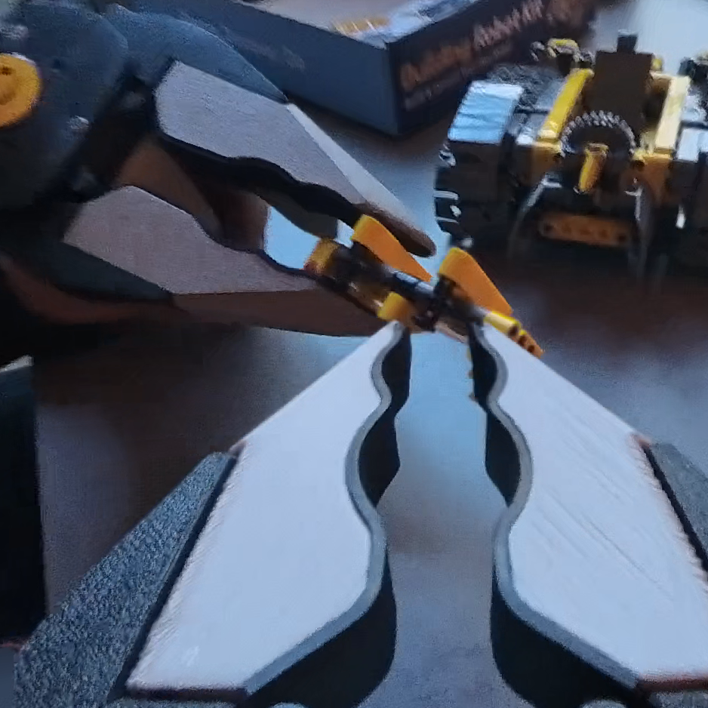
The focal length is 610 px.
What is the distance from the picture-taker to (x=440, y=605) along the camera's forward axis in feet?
0.626

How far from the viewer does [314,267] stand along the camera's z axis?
184 millimetres

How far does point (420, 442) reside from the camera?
23.9 cm

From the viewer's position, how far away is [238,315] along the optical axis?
19.2 centimetres

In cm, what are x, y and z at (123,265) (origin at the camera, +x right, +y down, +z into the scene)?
(-6.6, -2.5, 19.7)

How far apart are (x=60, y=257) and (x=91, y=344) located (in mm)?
127

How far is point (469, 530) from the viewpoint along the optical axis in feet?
0.680

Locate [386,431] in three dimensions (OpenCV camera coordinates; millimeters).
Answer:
(6, 14, 102)

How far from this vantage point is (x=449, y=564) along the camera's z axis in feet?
0.656

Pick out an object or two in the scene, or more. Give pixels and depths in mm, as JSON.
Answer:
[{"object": "open dark box", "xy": [349, 12], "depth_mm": 585}, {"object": "assembly", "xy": [397, 303], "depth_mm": 161}]

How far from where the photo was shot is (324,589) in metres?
0.072

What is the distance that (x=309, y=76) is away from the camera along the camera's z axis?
43.6cm
